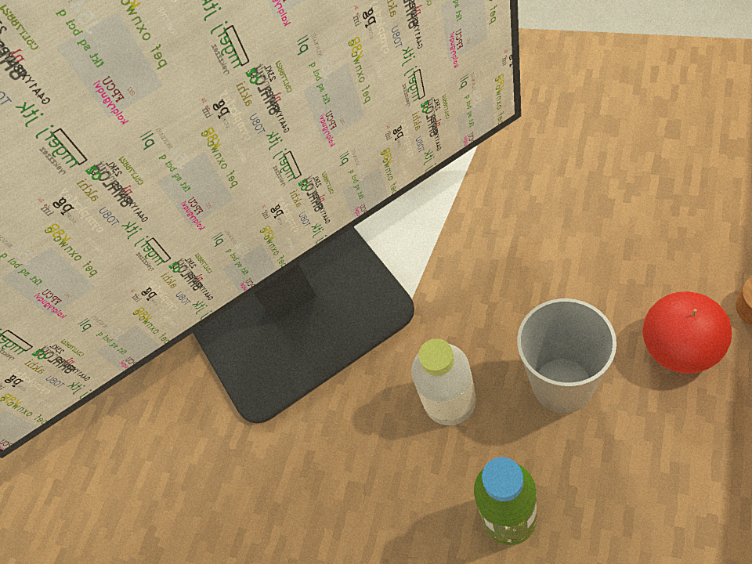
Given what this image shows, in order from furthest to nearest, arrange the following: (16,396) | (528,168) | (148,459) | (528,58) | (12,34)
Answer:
1. (528,58)
2. (528,168)
3. (148,459)
4. (16,396)
5. (12,34)

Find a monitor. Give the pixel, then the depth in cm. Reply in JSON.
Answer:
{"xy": [221, 182], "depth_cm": 59.0}

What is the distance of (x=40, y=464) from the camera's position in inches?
30.64

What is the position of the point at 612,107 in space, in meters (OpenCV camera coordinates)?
(0.284, -0.209, 0.863)

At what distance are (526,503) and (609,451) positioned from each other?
15.2 cm

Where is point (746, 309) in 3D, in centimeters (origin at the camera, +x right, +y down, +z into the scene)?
(35.5, 2.6, 69.0)

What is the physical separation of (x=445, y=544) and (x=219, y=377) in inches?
11.58

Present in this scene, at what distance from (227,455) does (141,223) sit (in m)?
0.28

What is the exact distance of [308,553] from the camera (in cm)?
67.8

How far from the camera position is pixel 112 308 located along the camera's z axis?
2.042 feet

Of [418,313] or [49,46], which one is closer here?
[49,46]

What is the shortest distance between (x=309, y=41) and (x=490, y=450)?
407 millimetres

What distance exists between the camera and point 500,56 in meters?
0.67

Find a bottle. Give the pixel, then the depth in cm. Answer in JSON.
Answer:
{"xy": [444, 382], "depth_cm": 63.6}

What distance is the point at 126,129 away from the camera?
1.658 feet

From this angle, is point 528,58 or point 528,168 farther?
point 528,58

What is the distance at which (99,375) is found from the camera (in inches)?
26.60

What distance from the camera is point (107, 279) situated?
595 mm

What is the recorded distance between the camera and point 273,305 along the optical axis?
0.77m
